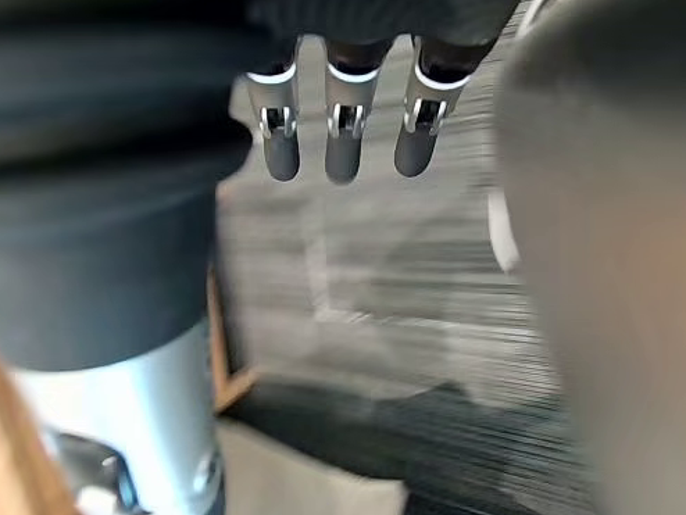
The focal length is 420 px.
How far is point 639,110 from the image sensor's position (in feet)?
0.395

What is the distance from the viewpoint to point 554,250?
0.499 feet

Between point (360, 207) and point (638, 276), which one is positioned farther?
point (360, 207)

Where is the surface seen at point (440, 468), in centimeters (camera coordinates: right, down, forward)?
(16.1, 35.0, 69.1)

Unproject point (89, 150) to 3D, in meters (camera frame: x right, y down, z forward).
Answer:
(-0.034, -0.015, 0.056)

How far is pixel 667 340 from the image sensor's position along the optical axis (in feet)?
0.365

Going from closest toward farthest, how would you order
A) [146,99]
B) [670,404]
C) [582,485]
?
[146,99] < [670,404] < [582,485]

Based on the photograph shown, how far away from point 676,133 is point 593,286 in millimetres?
47

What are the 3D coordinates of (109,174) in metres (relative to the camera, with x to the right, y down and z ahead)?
(-0.033, -0.012, 0.057)

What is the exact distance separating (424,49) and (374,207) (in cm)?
57.6

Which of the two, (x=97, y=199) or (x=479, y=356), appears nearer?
(x=97, y=199)

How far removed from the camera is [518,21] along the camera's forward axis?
54.5 cm

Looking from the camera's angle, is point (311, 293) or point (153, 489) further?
point (311, 293)

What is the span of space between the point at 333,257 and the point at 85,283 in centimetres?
66.5

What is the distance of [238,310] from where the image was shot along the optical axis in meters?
0.849

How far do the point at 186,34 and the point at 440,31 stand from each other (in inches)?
1.77

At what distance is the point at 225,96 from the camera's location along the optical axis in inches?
2.48

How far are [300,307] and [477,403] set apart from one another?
1.112 feet

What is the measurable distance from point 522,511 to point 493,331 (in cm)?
28.3

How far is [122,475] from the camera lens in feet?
0.386

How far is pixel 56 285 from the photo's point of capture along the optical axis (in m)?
0.066

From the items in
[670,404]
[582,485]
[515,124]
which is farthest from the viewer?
[582,485]

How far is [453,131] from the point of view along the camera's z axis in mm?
612
